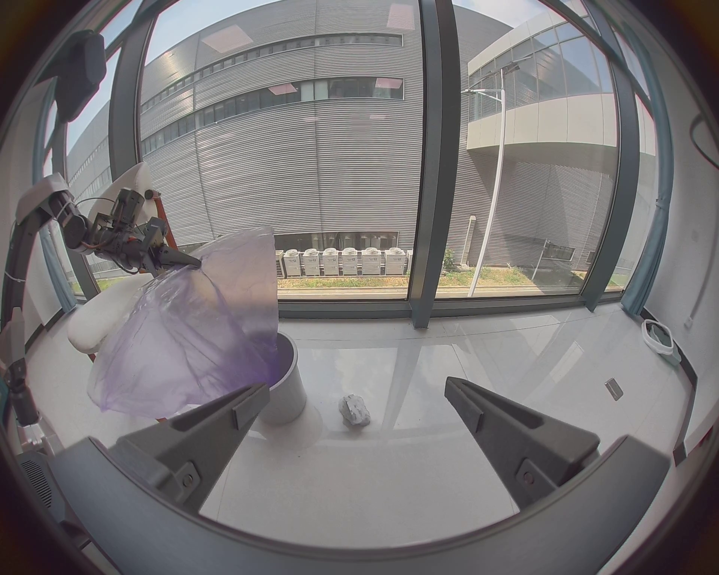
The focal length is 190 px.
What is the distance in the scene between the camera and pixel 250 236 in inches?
12.57

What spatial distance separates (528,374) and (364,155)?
1.113 meters

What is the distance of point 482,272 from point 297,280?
969mm

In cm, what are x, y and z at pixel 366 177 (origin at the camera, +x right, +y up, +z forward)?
(3.3, 43.5, 70.1)

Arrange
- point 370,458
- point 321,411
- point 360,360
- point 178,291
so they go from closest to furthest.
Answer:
1. point 178,291
2. point 370,458
3. point 321,411
4. point 360,360

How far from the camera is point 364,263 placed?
2.975 feet

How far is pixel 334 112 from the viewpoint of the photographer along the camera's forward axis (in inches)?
22.18

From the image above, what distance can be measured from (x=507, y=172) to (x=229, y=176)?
121.7cm

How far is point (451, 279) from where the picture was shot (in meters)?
0.945

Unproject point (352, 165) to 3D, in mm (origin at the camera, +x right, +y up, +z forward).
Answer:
(-23, 474, 676)

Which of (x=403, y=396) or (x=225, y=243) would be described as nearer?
(x=225, y=243)

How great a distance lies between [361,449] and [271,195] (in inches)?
38.11

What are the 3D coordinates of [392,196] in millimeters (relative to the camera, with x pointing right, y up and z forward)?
(140, 371, 741)

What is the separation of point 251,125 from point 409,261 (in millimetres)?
895

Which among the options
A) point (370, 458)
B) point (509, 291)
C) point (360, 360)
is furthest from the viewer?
point (509, 291)

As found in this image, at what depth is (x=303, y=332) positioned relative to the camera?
871 mm

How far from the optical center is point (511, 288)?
3.189ft

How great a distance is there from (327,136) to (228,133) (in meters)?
0.421

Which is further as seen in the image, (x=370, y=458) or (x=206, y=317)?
(x=370, y=458)

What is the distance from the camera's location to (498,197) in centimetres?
71.5

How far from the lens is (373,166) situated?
0.677m

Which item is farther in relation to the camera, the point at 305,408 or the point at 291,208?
the point at 291,208

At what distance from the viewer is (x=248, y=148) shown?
0.614 metres
